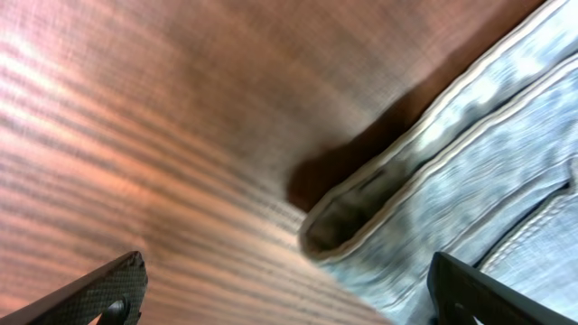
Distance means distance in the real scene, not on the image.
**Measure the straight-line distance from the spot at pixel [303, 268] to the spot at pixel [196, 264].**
4.5 cm

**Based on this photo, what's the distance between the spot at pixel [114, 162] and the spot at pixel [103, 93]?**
2.0 cm

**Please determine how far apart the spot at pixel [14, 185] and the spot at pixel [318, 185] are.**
8.9 cm

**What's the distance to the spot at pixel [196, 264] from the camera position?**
11.2 cm

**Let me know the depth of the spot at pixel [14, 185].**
8.0 cm

